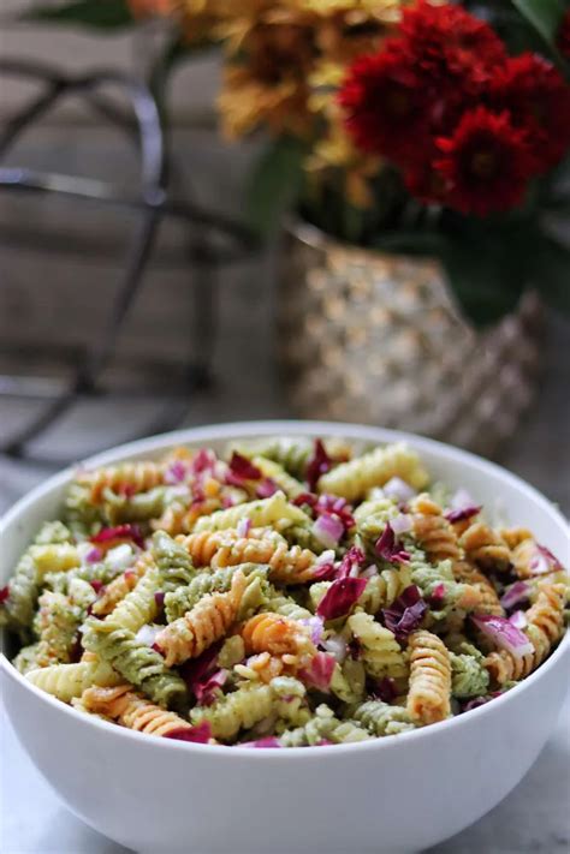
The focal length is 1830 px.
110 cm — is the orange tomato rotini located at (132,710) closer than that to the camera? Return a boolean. true
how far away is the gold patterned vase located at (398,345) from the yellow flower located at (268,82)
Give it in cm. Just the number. 14.9
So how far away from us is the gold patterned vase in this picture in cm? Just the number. 94.0
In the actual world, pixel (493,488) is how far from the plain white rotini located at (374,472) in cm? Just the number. 6.2
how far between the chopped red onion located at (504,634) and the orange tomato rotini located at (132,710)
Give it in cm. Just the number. 14.2
